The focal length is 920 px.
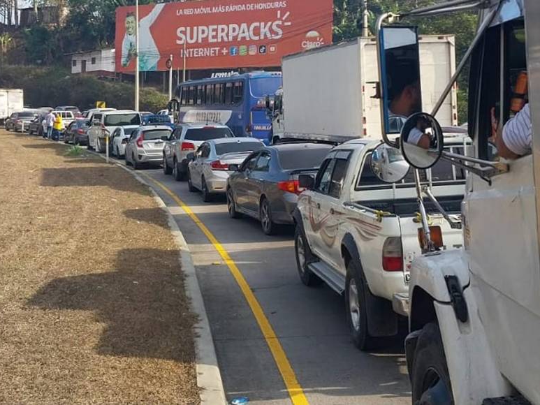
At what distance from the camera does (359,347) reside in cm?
802

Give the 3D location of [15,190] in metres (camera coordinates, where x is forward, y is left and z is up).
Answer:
(21.62, 5.96, 0.27)

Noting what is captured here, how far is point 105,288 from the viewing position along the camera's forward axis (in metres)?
10.2

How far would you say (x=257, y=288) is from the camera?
11.1m

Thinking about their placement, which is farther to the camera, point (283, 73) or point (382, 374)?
point (283, 73)

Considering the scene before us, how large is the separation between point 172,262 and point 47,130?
4372cm

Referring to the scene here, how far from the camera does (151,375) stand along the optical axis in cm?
696

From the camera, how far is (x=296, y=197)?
582 inches

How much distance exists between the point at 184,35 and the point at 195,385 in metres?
71.6

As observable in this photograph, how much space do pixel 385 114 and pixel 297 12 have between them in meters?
65.1

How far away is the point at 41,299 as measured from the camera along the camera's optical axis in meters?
9.40

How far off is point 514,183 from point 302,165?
38.5ft

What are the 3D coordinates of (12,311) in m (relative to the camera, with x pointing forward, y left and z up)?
(8.80, 2.46, -1.04)

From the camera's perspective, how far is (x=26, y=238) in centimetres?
1383

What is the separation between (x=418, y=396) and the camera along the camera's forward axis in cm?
452

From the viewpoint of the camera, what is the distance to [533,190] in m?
3.24

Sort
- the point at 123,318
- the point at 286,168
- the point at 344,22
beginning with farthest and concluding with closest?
the point at 344,22 → the point at 286,168 → the point at 123,318

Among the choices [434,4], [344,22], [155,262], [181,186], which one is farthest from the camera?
[344,22]

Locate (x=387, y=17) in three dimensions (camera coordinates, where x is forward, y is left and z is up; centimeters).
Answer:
(459, -58, 92)

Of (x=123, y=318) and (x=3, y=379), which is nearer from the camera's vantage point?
(x=3, y=379)

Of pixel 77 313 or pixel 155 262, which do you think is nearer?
pixel 77 313

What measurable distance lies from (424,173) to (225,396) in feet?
10.4

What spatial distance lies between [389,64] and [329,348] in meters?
4.12
